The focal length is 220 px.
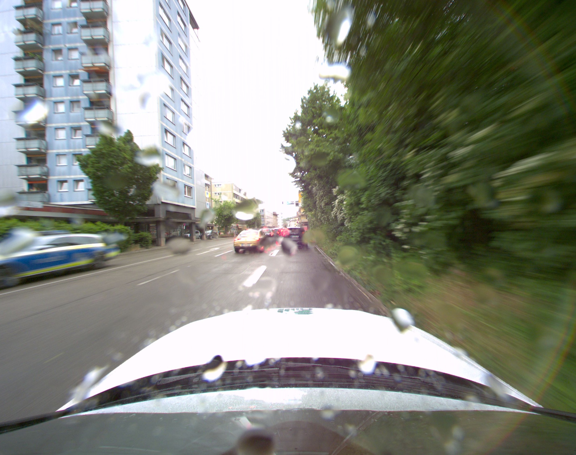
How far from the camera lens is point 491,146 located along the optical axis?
2169mm

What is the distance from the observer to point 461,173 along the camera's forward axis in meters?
2.60

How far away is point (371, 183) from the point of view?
552cm

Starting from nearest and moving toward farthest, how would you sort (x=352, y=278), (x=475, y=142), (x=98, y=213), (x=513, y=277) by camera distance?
1. (x=475, y=142)
2. (x=513, y=277)
3. (x=352, y=278)
4. (x=98, y=213)

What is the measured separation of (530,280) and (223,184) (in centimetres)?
8180

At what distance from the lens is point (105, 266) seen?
31.1 ft

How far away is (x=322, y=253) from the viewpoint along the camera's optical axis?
12.2m

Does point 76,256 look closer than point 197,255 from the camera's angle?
Yes

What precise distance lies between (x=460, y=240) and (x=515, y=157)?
222 cm

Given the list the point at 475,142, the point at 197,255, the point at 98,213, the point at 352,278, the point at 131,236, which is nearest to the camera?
the point at 475,142

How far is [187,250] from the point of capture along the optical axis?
16292 millimetres

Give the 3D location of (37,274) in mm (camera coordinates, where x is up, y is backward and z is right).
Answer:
(-1490, -6790, -8013)

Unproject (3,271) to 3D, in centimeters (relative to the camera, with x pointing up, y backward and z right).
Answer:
(-126, -609, -817)

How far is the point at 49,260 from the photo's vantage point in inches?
280

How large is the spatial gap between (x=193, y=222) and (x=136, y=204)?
400 inches

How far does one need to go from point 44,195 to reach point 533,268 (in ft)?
115

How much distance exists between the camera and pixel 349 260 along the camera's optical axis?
676cm

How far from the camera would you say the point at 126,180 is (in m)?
17.4

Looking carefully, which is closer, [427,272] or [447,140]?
[447,140]

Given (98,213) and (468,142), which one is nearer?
(468,142)

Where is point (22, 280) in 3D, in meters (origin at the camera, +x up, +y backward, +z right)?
(-1.59, -6.46, -8.08)

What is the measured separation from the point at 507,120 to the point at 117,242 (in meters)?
12.9

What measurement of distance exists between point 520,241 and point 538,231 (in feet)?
0.72
